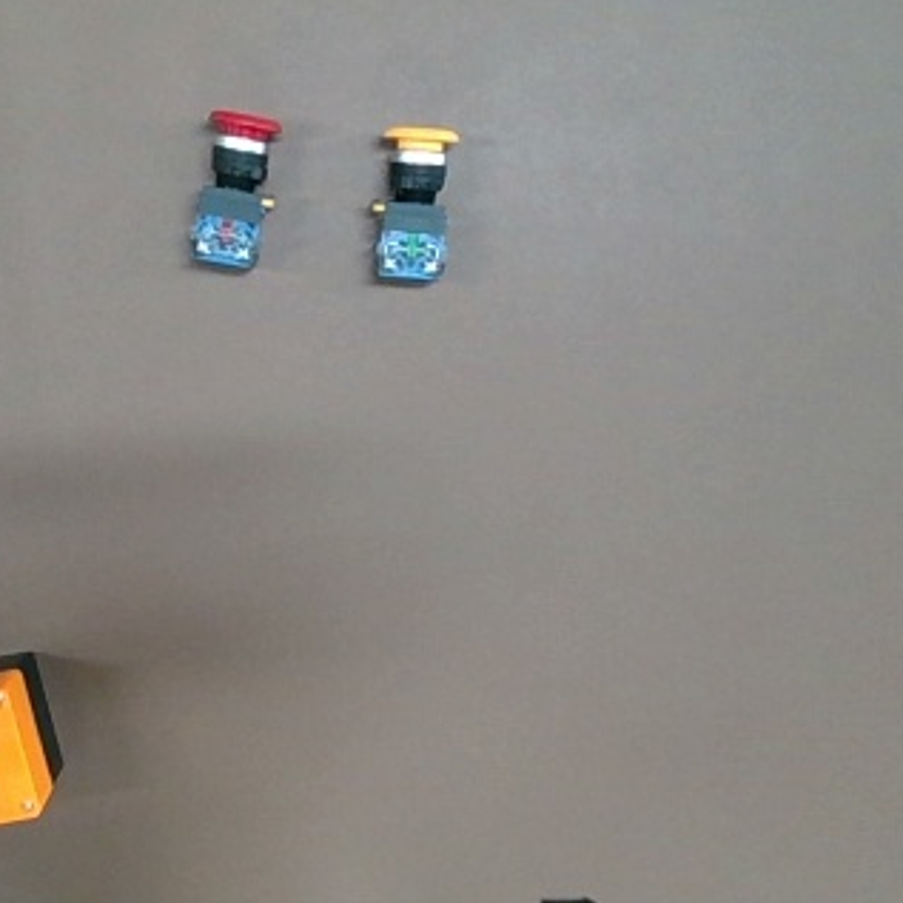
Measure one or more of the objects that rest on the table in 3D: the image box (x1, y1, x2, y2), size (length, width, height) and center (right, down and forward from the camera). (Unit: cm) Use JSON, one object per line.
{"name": "small toy figure", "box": [191, 111, 282, 273], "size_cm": [7.8, 3.6, 3.2], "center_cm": [-11.2, -13.5, 57.9]}

